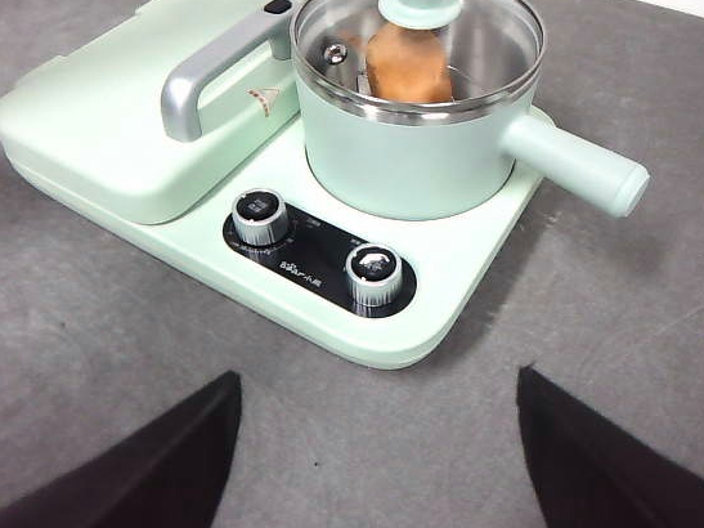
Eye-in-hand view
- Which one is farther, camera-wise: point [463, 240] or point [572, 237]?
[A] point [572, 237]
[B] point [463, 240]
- A
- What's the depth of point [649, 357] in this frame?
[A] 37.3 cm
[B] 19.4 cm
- A
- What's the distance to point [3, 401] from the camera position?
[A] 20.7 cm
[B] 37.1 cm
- B
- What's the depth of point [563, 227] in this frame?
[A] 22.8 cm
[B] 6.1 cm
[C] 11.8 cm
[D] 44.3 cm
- D
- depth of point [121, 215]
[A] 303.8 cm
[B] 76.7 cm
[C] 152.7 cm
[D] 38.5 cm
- D
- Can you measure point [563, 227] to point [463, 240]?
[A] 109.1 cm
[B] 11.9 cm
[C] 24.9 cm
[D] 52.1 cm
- B
